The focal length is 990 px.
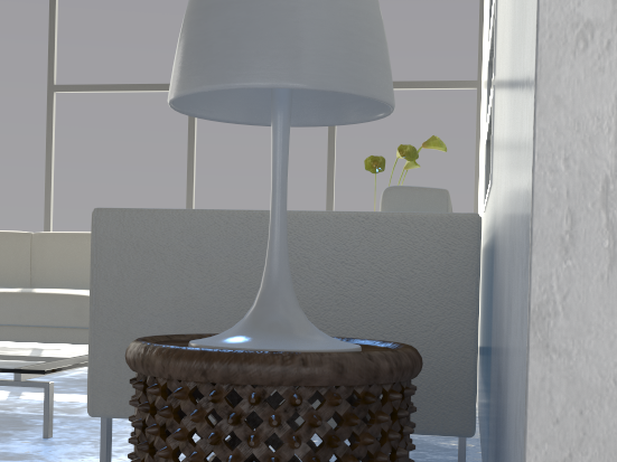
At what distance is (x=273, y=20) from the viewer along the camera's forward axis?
4.54 feet

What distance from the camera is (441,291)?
1.95 m

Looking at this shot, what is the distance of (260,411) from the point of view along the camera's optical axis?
1.31m

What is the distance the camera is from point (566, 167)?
0.85 metres

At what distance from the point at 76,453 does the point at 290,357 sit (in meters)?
1.33

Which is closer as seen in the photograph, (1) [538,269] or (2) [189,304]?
(1) [538,269]

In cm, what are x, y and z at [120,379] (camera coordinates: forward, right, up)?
(204, -39, -31)

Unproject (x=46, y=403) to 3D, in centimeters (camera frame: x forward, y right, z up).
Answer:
(266, -71, -47)

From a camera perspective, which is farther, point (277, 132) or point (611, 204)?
point (277, 132)

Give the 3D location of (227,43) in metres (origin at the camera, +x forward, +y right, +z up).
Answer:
(1.39, -0.11, 0.26)

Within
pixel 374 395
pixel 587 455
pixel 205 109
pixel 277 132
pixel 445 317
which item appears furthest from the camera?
pixel 445 317

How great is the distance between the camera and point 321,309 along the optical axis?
1982 mm

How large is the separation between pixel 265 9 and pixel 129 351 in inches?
20.6

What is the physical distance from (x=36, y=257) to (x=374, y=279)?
3.22 m

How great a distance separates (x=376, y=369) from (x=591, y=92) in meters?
0.60

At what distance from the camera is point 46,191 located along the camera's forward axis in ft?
22.7

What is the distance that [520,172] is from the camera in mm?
1049

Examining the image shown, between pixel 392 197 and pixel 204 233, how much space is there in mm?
394

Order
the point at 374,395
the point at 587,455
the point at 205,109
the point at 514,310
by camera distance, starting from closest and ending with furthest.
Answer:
the point at 587,455 < the point at 514,310 < the point at 374,395 < the point at 205,109

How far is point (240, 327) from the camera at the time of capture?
1485 millimetres

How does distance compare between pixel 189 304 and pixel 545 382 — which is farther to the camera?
pixel 189 304

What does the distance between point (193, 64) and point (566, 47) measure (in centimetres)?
69

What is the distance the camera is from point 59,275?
190 inches
